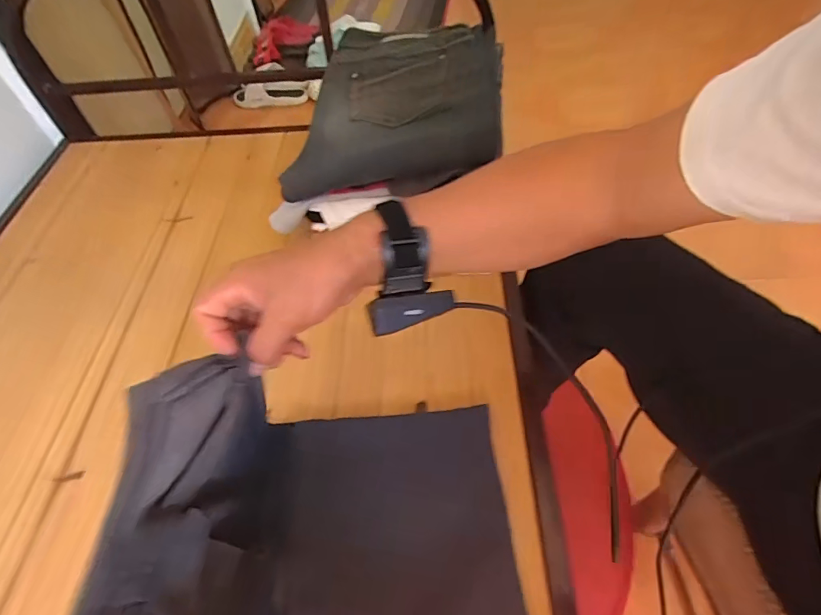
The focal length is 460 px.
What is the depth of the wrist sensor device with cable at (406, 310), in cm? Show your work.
Edges: (369, 318), (454, 299)
Real size ≈ 7.1 cm
Size in the image = √((454 − 369)² + (318 − 299)²) = 87 px
Distance = focal length × real size ÷ size in the image = 460 × 7.1 ÷ 87 = 37.5 cm
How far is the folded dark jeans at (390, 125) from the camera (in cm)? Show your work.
Edges: (302, 148), (501, 148)
Real size ≈ 26.2 cm
Size in the image = 501 − 302 = 199 px
Distance = focal length × real size ÷ size in the image = 460 × 26.2 ÷ 199 = 60.6 cm
